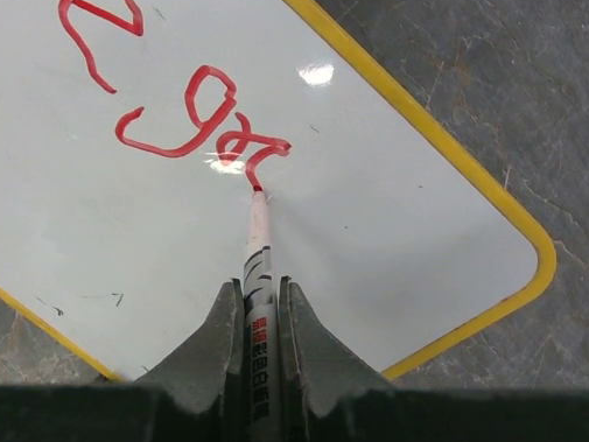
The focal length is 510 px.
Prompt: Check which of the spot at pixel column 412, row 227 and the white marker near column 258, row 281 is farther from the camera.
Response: The spot at pixel column 412, row 227

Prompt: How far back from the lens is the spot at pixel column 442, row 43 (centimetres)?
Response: 35.8 cm

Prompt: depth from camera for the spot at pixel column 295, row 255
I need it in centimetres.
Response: 19.7 cm

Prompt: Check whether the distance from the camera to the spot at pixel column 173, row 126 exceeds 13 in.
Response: No

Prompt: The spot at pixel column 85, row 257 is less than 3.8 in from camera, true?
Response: No

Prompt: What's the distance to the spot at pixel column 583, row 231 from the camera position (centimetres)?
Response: 38.8 cm

